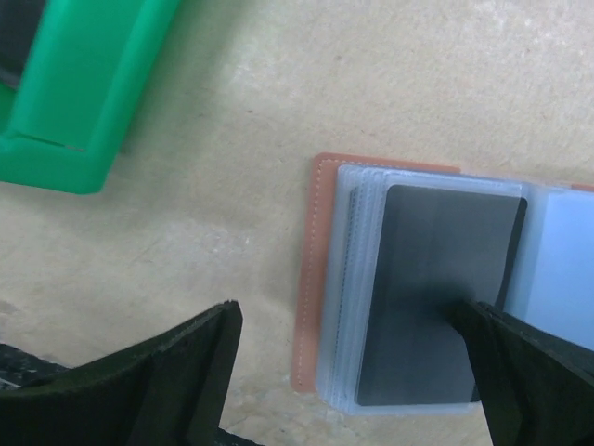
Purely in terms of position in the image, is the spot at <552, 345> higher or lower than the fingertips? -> The spot at <552, 345> is lower in the image.
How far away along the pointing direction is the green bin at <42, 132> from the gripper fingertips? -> 2.2 cm in the pointing direction.
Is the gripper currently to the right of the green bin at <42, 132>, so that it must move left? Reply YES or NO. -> YES
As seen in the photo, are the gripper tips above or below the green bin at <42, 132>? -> In the photo, the gripper tips are below the green bin at <42, 132>.
